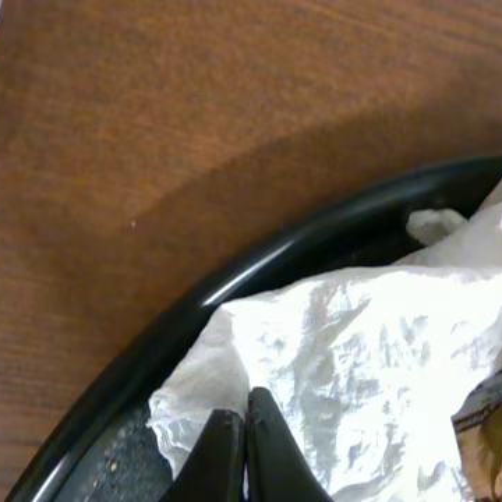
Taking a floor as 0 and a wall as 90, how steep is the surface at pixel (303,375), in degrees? 25
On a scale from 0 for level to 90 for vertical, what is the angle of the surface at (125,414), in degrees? 52
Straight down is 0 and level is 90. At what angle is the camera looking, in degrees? 13
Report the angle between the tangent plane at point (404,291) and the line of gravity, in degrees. 85
